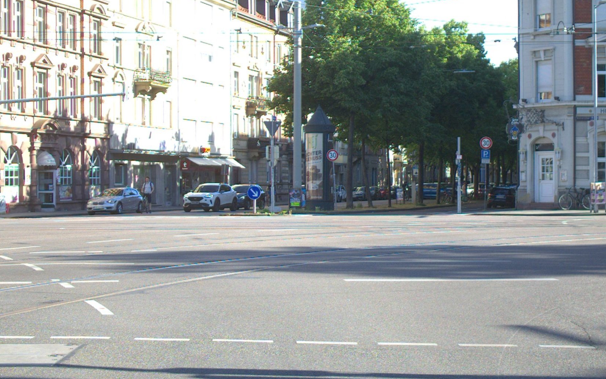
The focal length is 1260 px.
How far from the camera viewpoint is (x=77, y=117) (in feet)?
235

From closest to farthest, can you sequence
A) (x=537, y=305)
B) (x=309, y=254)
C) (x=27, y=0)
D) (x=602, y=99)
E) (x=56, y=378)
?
1. (x=56, y=378)
2. (x=537, y=305)
3. (x=309, y=254)
4. (x=602, y=99)
5. (x=27, y=0)

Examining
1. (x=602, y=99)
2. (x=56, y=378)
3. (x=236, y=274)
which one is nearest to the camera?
(x=56, y=378)

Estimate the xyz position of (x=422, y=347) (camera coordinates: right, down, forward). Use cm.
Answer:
(103, 134, 1081)

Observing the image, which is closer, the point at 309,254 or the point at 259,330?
the point at 259,330

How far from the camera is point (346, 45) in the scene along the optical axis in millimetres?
67395

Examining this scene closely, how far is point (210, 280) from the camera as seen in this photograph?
55.2 ft

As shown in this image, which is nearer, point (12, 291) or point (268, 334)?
point (268, 334)

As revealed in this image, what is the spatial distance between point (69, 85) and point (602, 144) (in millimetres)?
30105

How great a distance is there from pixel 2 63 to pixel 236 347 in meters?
55.3

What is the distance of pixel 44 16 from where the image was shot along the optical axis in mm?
67973

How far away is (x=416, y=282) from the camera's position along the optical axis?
16.8 metres

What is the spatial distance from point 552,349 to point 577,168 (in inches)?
1890

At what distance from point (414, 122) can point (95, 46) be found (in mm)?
19953

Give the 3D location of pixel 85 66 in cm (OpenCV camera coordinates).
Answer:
(-1249, -702, 7242)

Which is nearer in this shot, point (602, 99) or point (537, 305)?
point (537, 305)

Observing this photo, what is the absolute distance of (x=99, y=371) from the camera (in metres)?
9.08

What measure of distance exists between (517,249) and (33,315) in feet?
41.7

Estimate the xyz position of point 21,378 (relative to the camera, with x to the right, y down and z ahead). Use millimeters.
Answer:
(-1966, 1314, 8802)

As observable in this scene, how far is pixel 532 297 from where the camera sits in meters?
15.1

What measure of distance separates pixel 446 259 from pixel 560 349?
32.4 feet

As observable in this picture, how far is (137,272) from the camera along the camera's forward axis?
18111mm

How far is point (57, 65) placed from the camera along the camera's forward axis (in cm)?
6900
